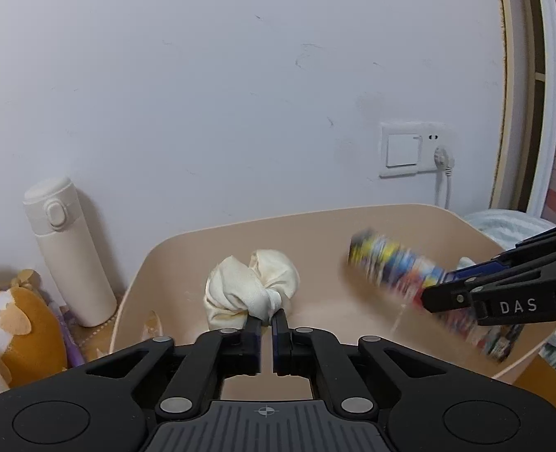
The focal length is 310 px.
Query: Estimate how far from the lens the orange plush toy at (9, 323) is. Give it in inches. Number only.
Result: 7.2
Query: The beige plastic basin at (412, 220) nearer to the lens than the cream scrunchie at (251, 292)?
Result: no
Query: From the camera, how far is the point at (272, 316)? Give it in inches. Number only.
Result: 5.2
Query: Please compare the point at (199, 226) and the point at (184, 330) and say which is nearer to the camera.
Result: point at (184, 330)
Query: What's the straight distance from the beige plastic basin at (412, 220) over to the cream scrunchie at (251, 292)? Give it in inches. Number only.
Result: 9.1
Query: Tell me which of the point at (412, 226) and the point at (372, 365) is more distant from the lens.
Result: point at (412, 226)
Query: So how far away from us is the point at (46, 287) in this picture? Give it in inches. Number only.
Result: 13.1
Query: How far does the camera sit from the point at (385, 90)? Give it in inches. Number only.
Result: 16.2
